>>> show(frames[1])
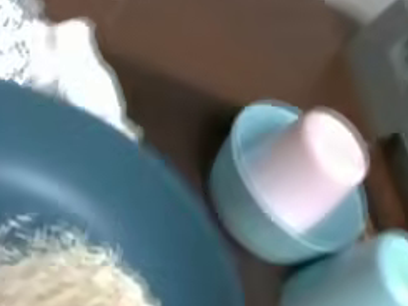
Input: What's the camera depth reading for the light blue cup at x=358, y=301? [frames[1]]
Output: 0.304 metres.
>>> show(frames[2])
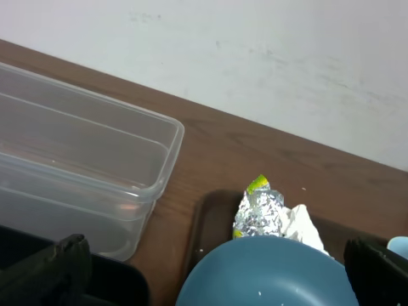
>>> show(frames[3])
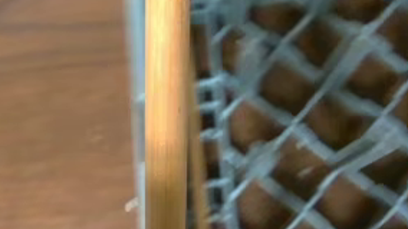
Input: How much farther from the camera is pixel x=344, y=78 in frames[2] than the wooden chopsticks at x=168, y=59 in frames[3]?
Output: 0.475 metres.
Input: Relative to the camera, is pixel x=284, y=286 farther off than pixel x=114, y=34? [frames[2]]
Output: Nope.
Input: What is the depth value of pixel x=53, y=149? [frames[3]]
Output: 0.321 metres.
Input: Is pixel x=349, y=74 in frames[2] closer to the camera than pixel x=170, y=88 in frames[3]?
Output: Nope.
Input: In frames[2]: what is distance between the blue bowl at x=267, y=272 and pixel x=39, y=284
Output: 0.239 metres.
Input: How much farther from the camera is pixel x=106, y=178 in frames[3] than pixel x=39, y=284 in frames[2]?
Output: 0.238 metres.
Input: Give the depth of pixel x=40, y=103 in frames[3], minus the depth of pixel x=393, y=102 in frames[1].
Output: -0.251 metres.
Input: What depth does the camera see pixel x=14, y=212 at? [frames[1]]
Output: 0.290 metres.
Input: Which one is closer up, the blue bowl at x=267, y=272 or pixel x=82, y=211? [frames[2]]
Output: Pixel x=82, y=211.
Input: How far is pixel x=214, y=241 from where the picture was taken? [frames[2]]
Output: 0.307 metres.
